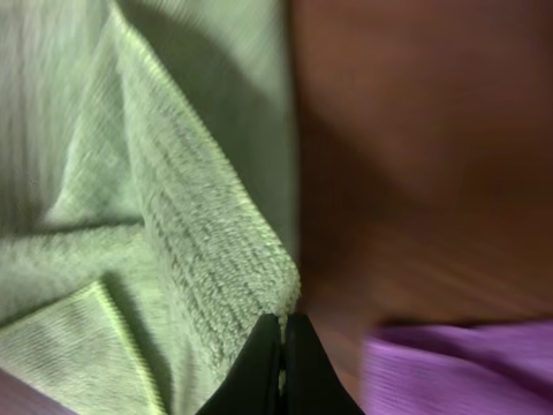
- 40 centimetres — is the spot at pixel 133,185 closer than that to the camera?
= yes
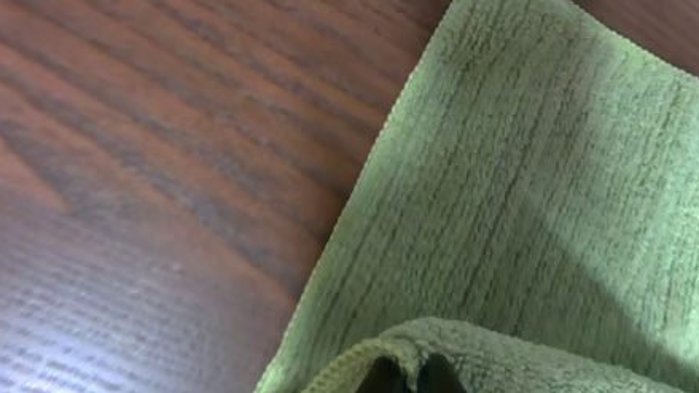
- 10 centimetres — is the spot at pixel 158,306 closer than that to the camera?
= no
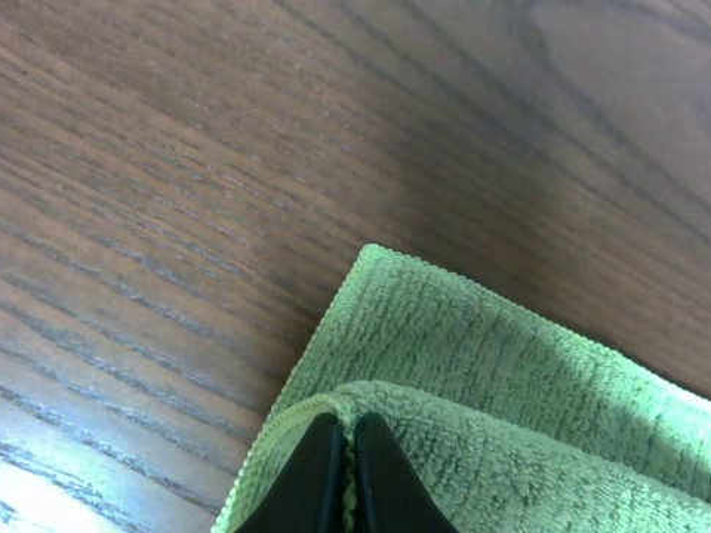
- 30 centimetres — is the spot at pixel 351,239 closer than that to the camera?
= yes
